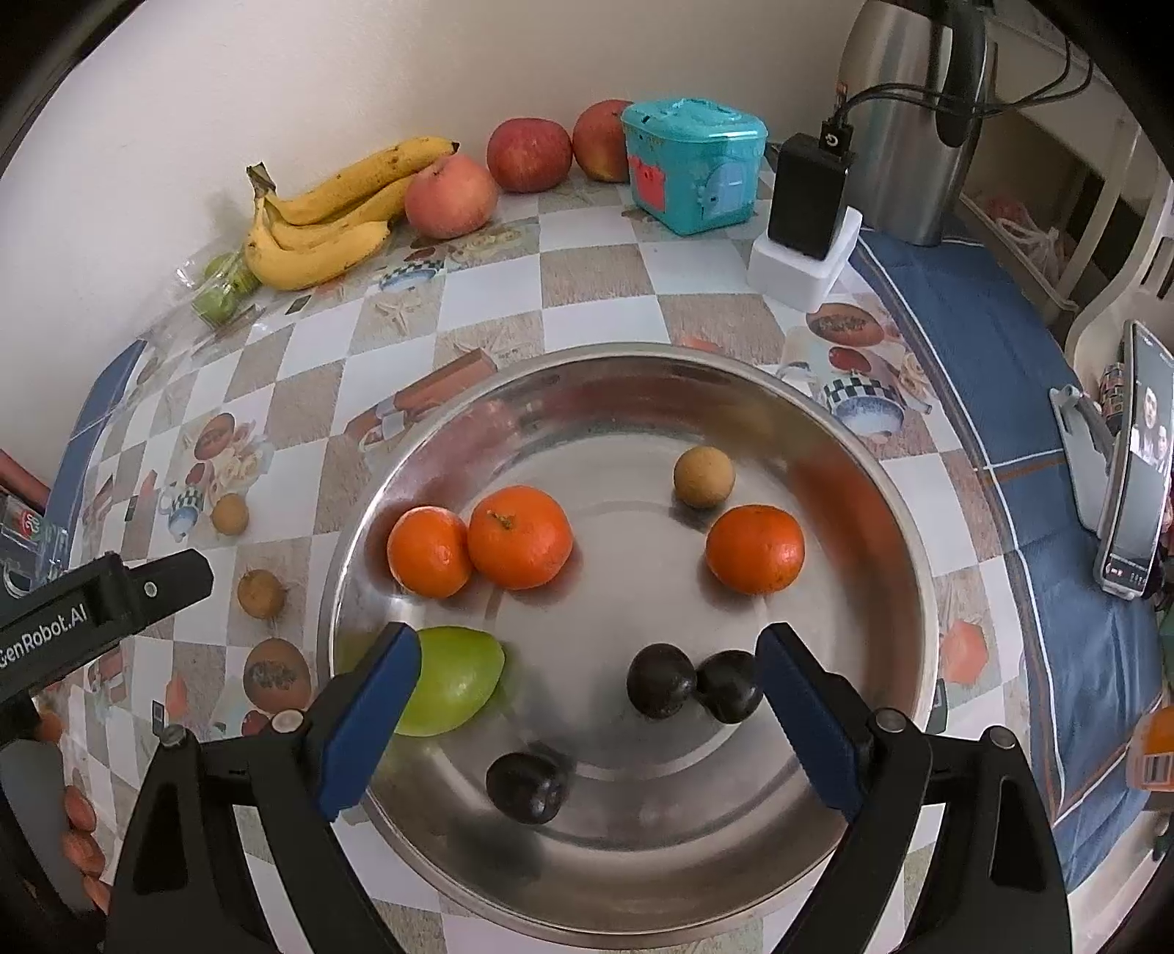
how wide the small tan fruit near x=703, y=478 is?
Answer:
2.5 cm
What is the Euclidean distance between the small tan fruit near x=703, y=478 and the steel bowl near x=624, y=441?
Answer:
4.4 cm
checking depth order, the small tan fruit near x=703, y=478 or the green fruit near x=459, y=679 nearer the camera?
Answer:
The green fruit
How far off is the teal box from whoever took this picture?
Answer:
21.0 cm
